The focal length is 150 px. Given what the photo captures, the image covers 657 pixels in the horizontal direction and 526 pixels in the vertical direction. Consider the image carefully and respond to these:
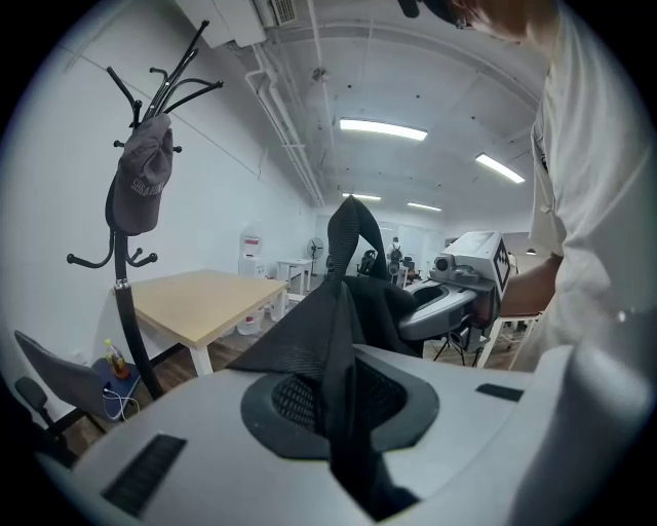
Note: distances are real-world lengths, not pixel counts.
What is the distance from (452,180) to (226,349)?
20.416 ft

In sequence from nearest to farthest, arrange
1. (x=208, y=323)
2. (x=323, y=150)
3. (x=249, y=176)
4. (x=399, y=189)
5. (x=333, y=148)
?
(x=208, y=323) < (x=249, y=176) < (x=333, y=148) < (x=323, y=150) < (x=399, y=189)

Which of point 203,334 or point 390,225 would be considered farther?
point 390,225

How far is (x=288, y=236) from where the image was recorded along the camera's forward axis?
401.9cm

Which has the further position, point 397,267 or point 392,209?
point 392,209

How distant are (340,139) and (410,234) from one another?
396.5 centimetres

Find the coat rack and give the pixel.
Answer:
(123, 307)

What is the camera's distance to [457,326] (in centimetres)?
13.6

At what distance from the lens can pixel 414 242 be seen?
17.283 feet

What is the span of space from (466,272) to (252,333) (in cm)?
213.0

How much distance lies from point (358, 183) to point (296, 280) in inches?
157.92

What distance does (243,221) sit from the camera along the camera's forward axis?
2.10m

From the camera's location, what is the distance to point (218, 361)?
1.16m

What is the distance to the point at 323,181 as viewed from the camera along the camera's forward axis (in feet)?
16.36

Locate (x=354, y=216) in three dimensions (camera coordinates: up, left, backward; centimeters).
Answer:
(3.8, -1.9, -11.7)

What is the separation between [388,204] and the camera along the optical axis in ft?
17.45

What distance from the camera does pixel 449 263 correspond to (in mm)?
182

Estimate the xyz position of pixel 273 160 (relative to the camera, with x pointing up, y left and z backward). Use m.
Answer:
(1.984, 1.089, -2.540)

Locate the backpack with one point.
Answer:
(344,338)
